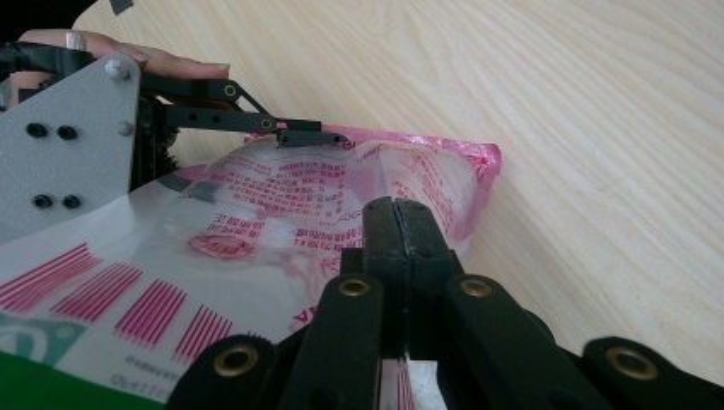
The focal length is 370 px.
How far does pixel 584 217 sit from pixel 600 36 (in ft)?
0.410

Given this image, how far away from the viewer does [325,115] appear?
0.932ft

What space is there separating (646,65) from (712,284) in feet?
0.453

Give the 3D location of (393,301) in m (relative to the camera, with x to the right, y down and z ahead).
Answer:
(0.007, 0.021, 0.082)

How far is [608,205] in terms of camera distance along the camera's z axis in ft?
0.738

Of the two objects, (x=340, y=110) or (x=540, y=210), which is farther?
(x=340, y=110)

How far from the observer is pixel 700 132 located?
0.221 m

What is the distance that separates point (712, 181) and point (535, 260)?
0.109 meters

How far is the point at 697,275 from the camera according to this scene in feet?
0.680

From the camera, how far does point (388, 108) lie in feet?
0.894

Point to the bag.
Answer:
(342, 205)

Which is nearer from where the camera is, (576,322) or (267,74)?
(576,322)

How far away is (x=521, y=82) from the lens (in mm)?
253

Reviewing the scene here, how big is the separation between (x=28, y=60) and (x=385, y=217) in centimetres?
12.4

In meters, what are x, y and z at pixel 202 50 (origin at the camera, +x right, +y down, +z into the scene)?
(-0.140, -0.138, 0.326)

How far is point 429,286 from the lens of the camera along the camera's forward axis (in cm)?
8.1

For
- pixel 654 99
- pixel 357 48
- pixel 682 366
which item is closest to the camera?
pixel 682 366

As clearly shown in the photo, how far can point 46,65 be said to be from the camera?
0.118m
